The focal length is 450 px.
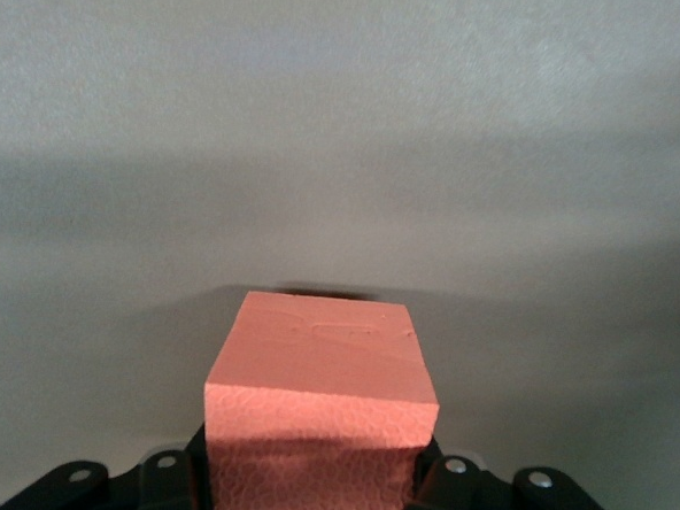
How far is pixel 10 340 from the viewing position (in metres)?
0.182

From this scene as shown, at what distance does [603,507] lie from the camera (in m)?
0.231

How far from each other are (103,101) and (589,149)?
18.4 centimetres

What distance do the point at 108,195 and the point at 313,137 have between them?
0.080 m

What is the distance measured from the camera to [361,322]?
5.90 inches

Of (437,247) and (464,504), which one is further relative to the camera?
(437,247)

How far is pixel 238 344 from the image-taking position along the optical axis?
12.7 cm

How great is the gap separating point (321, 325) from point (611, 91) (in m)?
0.142

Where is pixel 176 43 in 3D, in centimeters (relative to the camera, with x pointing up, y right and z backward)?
(7.3, -5.7, -15.6)

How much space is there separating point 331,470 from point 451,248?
10.2 cm

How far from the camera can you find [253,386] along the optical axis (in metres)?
0.109

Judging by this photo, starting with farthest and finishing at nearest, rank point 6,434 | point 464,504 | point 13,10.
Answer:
point 6,434
point 13,10
point 464,504

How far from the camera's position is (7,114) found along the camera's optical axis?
15.8 cm

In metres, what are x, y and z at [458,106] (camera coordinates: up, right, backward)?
(0.056, 0.045, -0.168)

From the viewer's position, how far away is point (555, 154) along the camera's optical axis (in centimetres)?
17.5

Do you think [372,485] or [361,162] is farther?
[361,162]

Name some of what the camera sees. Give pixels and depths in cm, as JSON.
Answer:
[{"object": "block", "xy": [322, 389], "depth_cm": 11.2}]

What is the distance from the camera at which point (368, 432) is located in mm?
114
